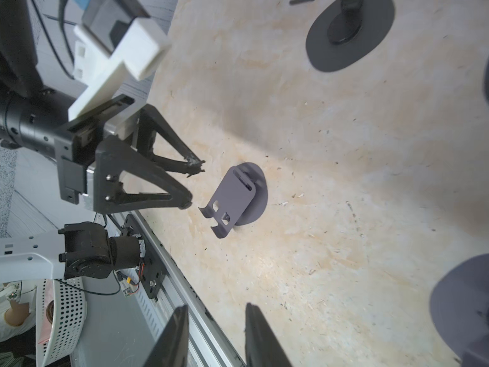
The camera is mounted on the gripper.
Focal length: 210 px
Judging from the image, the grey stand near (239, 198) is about 10 centimeters long.
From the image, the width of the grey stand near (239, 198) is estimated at 7 centimeters.
